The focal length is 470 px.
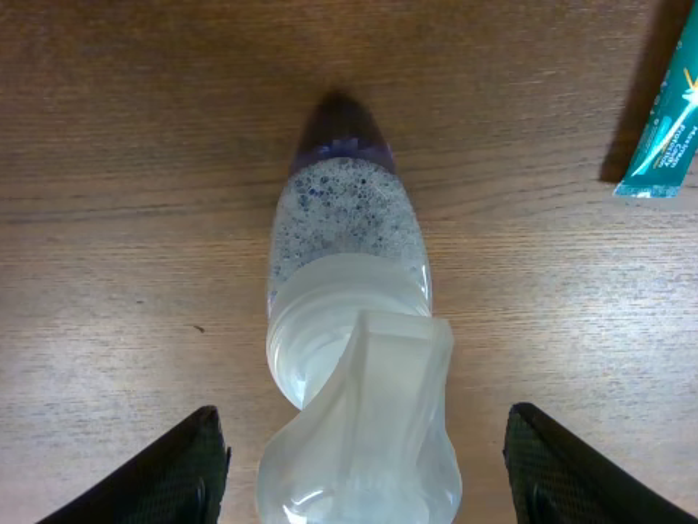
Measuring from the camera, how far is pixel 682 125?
198mm

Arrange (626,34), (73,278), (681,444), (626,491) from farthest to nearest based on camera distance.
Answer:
(681,444)
(73,278)
(626,34)
(626,491)

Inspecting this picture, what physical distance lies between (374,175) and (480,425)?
22.4 centimetres

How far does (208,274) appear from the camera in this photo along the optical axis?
0.805 feet

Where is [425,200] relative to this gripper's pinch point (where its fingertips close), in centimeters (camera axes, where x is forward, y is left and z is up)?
(13.3, -3.4, 6.4)

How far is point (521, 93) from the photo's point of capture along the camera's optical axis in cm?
20.6

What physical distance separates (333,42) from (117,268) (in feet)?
0.502

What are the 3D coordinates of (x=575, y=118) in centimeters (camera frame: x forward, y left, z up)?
(21.0, -10.3, 6.6)

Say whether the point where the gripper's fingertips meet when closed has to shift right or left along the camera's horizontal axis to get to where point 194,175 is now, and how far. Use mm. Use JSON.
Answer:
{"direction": "left", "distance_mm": 75}

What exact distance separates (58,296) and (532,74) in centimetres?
25.6

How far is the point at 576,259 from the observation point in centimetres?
24.3

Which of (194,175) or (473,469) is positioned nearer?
(194,175)

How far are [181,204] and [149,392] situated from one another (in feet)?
0.399

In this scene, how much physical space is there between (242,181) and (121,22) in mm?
78

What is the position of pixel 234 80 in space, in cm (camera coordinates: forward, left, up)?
(20.3, 4.9, 7.7)

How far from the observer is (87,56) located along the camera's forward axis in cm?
19.9

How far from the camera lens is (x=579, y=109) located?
0.208 metres

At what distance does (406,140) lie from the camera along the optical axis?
0.215 meters

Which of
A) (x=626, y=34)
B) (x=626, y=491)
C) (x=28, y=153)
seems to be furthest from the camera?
(x=28, y=153)

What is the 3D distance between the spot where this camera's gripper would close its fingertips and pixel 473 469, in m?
0.256

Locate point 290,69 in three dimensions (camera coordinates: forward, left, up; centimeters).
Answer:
(20.1, 2.5, 8.2)

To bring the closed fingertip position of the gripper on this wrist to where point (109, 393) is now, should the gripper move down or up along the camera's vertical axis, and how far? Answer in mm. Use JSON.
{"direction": "down", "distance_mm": 43}

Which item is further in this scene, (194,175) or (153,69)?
(194,175)

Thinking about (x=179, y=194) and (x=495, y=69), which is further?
(x=179, y=194)

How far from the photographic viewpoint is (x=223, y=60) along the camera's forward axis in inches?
7.87

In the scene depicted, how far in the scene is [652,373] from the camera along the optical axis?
278 mm

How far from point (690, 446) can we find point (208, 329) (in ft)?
1.061
